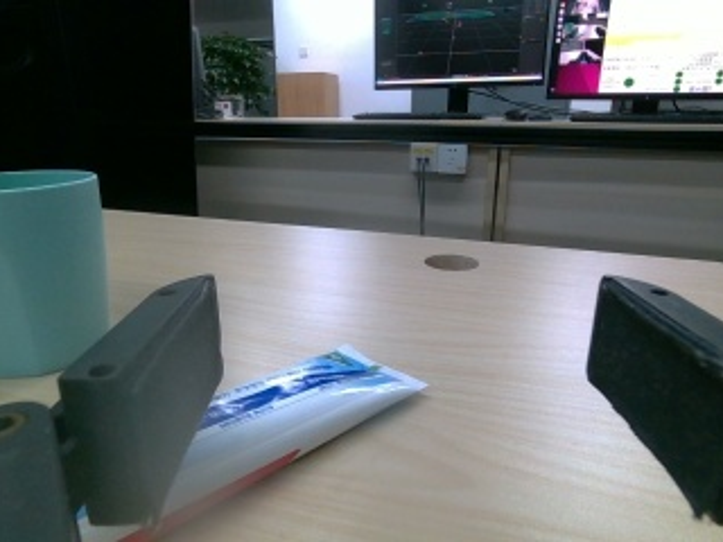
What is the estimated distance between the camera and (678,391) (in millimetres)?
73

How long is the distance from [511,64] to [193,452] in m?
1.730

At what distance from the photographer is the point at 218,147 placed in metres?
1.681

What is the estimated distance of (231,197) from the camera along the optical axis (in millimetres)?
1722

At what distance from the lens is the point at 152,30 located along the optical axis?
1.332 metres

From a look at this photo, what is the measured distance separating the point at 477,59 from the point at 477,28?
0.099m

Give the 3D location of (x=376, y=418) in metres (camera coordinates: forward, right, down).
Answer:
(0.224, 0.007, 0.067)

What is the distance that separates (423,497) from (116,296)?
291mm

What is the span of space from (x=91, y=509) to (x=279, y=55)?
2.905m

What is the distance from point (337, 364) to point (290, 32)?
8.968 ft

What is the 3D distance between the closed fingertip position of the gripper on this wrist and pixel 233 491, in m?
0.110

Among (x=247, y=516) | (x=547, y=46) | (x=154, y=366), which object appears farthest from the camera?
(x=547, y=46)

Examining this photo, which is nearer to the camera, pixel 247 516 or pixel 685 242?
pixel 247 516

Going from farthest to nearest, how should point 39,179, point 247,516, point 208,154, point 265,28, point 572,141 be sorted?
1. point 265,28
2. point 208,154
3. point 572,141
4. point 39,179
5. point 247,516

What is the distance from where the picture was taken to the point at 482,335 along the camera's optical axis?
1.010ft

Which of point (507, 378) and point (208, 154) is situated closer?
point (507, 378)

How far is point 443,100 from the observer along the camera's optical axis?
2.029 meters

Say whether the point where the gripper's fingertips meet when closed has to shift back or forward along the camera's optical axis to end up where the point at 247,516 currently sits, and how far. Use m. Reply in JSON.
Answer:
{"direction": "forward", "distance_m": 0.059}

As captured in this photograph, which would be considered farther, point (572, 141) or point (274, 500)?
point (572, 141)

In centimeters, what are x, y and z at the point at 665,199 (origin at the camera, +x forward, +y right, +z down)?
(130.3, 81.3, -19.1)

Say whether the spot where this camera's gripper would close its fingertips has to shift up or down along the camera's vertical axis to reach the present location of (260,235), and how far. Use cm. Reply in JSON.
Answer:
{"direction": "up", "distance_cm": 4.5}

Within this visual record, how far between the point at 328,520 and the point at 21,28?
4.439ft

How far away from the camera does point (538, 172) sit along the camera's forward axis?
54.85 inches

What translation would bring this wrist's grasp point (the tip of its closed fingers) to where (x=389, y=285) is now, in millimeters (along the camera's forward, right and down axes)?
(283, 14, 5)

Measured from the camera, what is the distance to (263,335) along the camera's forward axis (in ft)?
1.016

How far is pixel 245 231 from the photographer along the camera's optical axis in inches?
22.24

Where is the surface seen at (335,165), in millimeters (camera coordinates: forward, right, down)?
(1560, -82, -334)
